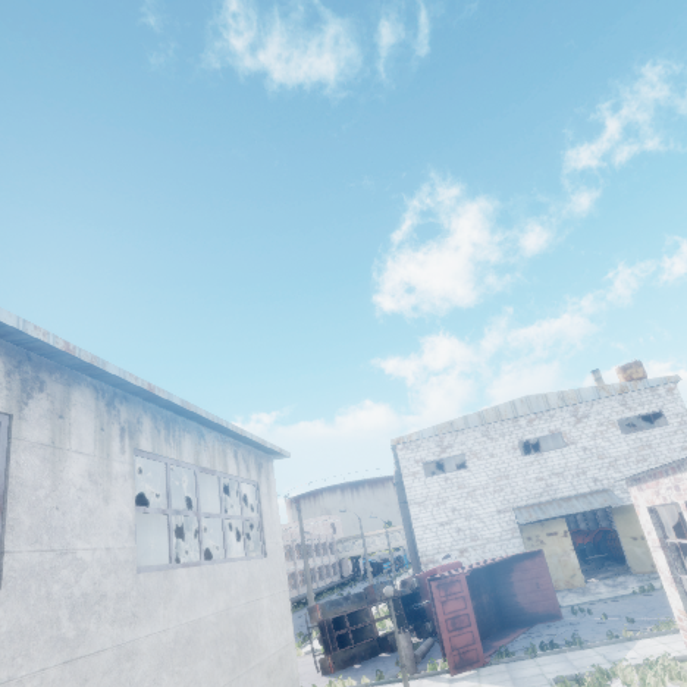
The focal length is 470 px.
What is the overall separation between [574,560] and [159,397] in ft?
85.4

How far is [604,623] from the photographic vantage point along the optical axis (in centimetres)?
1754

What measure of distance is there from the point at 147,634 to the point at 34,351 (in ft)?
15.4

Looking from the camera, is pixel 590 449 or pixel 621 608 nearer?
pixel 621 608

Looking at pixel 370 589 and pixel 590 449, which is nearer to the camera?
pixel 370 589

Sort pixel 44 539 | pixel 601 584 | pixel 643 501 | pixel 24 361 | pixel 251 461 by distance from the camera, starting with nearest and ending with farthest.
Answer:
pixel 44 539 < pixel 24 361 < pixel 643 501 < pixel 251 461 < pixel 601 584

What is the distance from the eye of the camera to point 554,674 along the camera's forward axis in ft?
42.3

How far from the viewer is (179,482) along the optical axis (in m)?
15.2

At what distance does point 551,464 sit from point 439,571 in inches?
448

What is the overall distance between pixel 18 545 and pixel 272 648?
797 cm

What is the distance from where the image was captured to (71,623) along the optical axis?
607 centimetres

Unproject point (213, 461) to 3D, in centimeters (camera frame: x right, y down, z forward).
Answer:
(-303, 288, 1111)

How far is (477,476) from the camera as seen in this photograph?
96.5 ft

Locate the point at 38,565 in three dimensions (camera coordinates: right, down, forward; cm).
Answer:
(-379, 283, 590)

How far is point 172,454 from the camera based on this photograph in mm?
9522

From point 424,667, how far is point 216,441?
13035mm

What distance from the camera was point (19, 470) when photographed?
20.0ft

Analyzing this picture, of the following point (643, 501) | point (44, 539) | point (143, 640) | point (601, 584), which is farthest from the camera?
point (601, 584)

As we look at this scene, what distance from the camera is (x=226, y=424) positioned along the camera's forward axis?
11.4 metres

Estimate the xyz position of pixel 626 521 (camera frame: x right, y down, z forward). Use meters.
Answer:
(16.84, 10.74, 25.92)

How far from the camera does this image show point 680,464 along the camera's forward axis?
8550 mm

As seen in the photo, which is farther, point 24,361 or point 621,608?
point 621,608

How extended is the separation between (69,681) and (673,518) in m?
12.4
